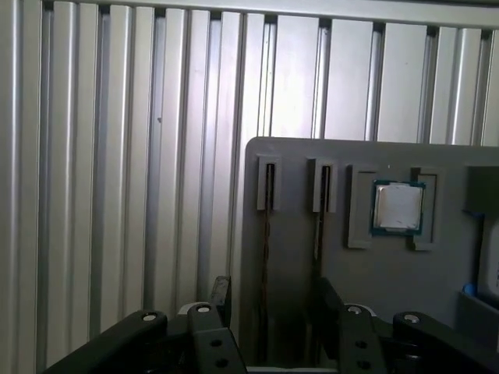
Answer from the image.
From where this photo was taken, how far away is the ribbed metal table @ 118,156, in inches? 8.8 inches.
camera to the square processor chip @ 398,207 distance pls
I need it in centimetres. 20.8 centimetres.
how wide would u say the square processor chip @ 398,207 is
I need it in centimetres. 3.5 centimetres.
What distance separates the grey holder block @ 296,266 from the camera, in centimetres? 22.2 centimetres.
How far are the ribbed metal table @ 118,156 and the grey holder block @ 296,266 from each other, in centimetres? 15.2 centimetres.
